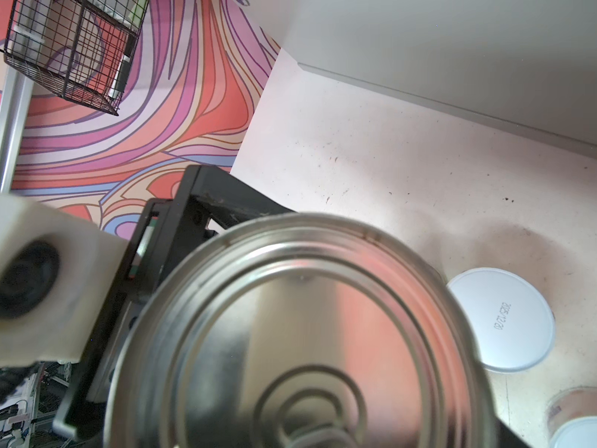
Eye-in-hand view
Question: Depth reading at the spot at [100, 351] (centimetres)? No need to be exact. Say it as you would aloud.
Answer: Eleven centimetres.

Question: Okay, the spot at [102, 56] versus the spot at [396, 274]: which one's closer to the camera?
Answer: The spot at [396, 274].

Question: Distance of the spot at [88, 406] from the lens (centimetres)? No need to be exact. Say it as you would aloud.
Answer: Eleven centimetres.

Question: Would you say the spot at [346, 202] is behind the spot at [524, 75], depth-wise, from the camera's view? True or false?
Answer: True.

